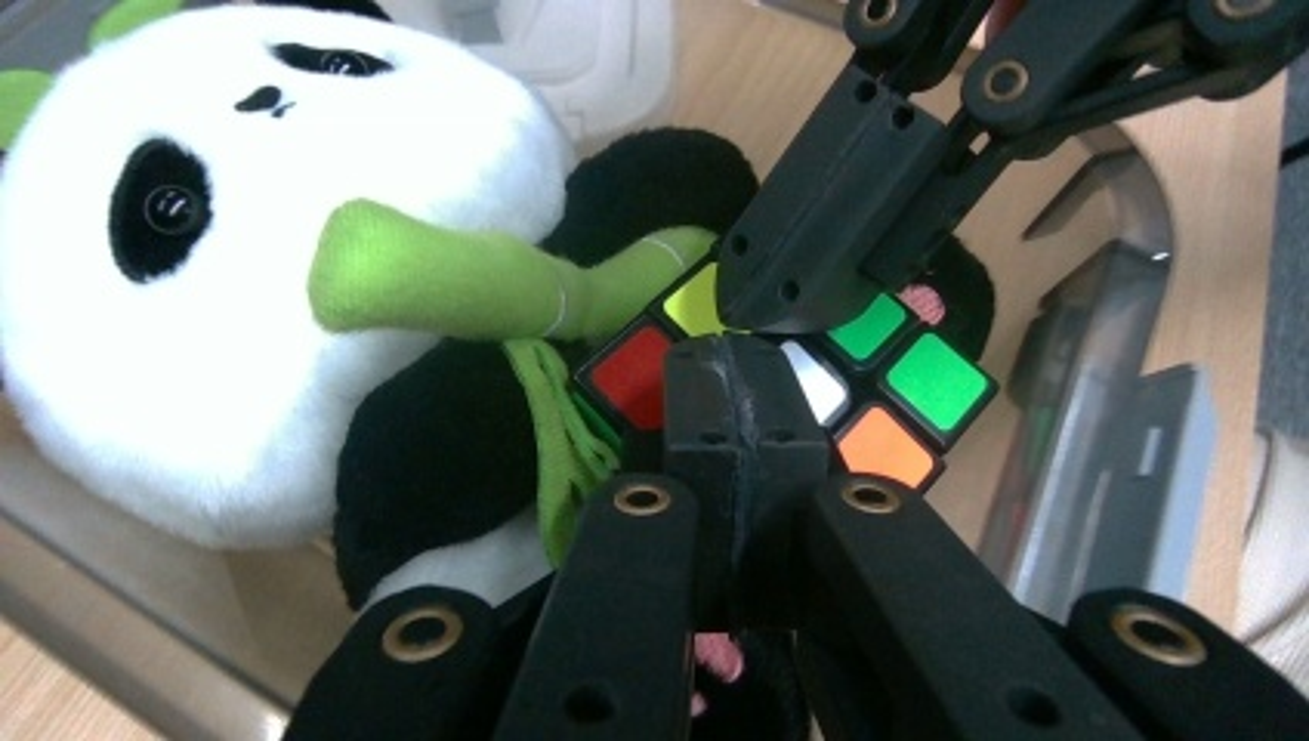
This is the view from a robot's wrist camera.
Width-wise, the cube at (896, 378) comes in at 13 mm.
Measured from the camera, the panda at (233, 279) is 117 mm away.
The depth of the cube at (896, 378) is 102 mm.
